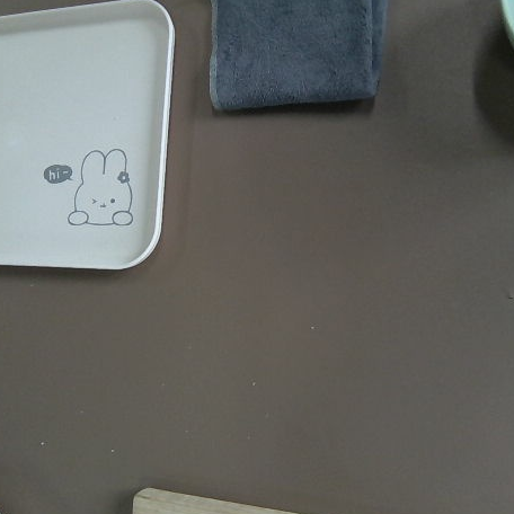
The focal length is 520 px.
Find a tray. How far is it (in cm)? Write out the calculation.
Location: (32, 115)
Edge pixels: (34, 12), (34, 265)
Size in the image = 265 - 12 = 253 px
Real size ≈ 22.4 cm
Depth = focal length · real size / size in the image = 520 · 22.4 / 253 = 46.0 cm
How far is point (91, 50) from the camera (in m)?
0.45
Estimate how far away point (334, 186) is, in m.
0.37
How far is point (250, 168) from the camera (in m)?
0.39
